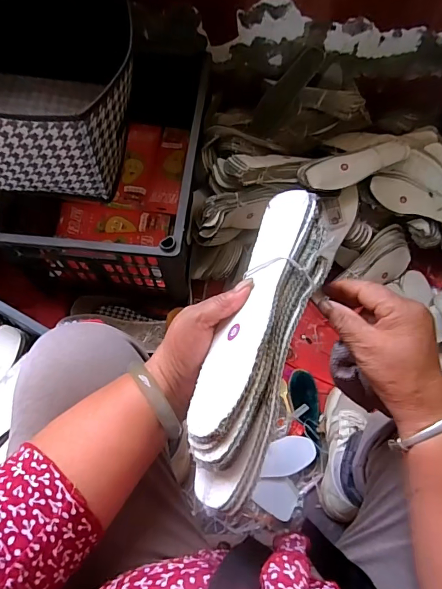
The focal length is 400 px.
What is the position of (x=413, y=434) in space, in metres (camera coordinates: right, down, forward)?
(0.141, 0.103, 0.291)

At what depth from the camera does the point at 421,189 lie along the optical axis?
0.868m

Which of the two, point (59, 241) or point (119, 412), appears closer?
point (119, 412)

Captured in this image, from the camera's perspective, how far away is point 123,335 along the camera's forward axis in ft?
1.351

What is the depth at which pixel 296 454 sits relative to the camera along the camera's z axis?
2.471ft

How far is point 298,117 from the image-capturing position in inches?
36.78

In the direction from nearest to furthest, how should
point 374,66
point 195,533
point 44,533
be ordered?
point 44,533, point 195,533, point 374,66

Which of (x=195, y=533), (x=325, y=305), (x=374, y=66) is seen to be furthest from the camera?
(x=374, y=66)

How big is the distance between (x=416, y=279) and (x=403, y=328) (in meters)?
0.680

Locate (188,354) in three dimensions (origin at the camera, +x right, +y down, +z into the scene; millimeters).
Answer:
(-27, 50, 329)

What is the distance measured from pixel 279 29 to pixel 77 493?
950 mm

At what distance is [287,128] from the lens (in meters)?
0.945

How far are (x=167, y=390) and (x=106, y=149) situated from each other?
0.442 metres

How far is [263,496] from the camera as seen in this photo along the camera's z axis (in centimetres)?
73.3

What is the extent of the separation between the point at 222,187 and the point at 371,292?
0.540 meters

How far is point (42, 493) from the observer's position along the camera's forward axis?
28.1cm

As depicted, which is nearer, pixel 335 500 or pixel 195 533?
pixel 195 533

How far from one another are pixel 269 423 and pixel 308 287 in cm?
11.4

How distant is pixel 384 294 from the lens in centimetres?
31.1

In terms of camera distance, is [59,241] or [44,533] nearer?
[44,533]

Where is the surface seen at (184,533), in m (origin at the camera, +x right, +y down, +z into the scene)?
(-0.037, 0.241, 0.399)

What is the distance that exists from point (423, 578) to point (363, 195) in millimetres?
712

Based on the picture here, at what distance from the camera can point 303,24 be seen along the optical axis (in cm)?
85.7
